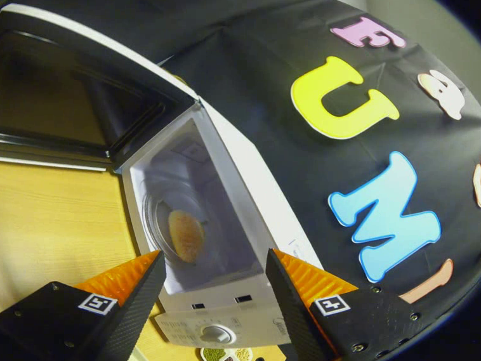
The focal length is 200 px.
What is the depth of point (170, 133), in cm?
32.7
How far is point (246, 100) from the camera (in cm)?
64.9
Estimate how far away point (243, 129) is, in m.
0.64
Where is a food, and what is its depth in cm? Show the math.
Pixel: (186, 235)
Edge pixels: (170, 236), (204, 236)
Size in pixels = 204 - 170 = 34 px
Real size ≈ 6.0 cm
Depth = focal length × real size / size in pixels = 200 × 6.0 / 34 = 35.3 cm
